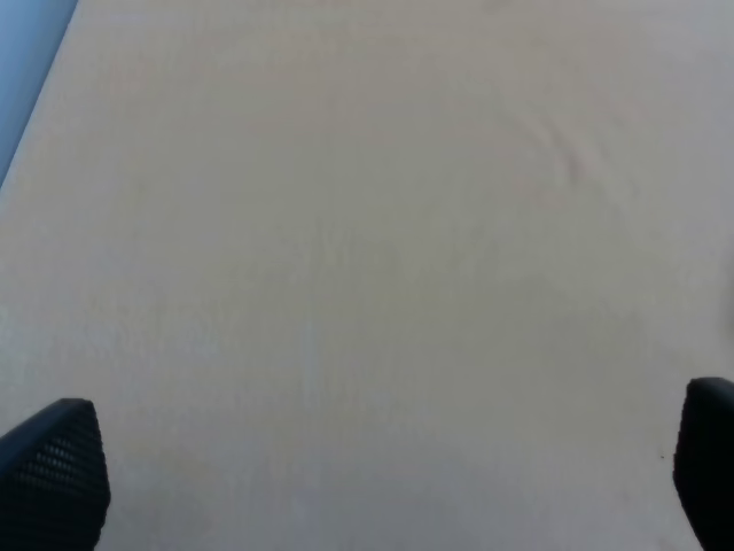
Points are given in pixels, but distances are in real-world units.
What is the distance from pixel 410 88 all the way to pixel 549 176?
0.401ft

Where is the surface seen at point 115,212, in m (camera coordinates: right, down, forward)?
(-0.163, -0.041, 0.451)

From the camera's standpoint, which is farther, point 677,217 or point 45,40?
point 45,40

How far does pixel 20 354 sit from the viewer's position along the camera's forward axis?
0.40m

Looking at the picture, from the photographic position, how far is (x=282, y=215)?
448mm

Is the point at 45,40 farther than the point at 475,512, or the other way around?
the point at 45,40

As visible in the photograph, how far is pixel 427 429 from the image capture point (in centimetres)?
37.0

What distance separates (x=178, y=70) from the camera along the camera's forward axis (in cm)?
52.1

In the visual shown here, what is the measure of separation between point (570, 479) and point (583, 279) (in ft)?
0.40

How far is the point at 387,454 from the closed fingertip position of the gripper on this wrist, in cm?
25.1

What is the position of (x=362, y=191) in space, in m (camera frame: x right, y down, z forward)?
(-0.005, -0.056, 0.456)

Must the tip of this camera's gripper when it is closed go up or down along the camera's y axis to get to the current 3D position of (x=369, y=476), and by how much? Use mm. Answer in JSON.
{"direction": "down", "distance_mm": 74}

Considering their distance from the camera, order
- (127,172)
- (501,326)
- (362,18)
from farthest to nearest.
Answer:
(362,18) → (127,172) → (501,326)

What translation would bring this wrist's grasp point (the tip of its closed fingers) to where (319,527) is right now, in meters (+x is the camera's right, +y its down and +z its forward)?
(-0.029, 0.095, 0.224)

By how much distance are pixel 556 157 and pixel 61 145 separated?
1.102 ft

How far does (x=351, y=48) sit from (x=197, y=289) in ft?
0.75

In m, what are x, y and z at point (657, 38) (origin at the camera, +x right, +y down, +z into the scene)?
(0.215, -0.178, 0.528)

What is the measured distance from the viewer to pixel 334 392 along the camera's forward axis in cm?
38.2

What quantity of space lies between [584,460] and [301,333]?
16.6 cm

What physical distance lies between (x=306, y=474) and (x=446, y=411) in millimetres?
80

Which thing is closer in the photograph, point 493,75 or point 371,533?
point 371,533

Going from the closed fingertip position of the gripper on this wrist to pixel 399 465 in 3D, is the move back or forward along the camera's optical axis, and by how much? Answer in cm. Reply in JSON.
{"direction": "forward", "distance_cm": 24.0}

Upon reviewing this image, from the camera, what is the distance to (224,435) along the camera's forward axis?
0.37 metres

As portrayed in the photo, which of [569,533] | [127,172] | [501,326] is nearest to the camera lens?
[569,533]

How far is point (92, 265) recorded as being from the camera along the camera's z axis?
42.9 centimetres

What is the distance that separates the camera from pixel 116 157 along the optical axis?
47.6 centimetres

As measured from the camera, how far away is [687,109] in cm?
48.8
